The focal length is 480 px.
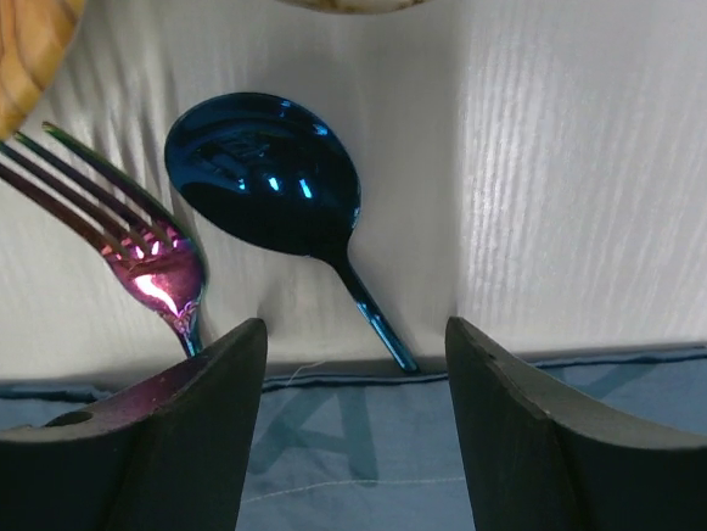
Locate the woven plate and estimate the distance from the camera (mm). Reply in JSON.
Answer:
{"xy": [18, 37], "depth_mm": 91}

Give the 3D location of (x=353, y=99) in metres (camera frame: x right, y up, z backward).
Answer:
(0.000, 0.041, -0.116)

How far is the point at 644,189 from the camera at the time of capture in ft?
0.418

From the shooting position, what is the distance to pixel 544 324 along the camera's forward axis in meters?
0.150

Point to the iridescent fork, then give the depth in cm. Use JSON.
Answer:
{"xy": [147, 256], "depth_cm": 13.5}

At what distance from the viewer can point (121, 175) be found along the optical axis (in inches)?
4.92

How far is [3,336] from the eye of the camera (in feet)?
0.495

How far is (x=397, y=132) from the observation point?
12.0 centimetres

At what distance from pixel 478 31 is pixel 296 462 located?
155mm

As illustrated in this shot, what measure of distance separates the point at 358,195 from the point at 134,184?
59mm

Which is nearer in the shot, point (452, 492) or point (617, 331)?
point (617, 331)

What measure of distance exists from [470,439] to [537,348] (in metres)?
0.054

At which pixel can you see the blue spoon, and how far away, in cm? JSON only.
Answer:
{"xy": [262, 177], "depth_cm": 12.1}

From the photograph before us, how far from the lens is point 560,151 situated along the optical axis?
0.401 feet

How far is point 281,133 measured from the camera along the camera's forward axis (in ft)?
0.385

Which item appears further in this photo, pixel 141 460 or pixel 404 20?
pixel 404 20

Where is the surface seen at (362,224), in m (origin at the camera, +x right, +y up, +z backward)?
(0.002, 0.011, -0.133)

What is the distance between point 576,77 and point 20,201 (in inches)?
5.81

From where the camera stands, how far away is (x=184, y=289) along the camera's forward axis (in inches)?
5.53

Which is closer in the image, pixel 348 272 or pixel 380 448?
pixel 348 272
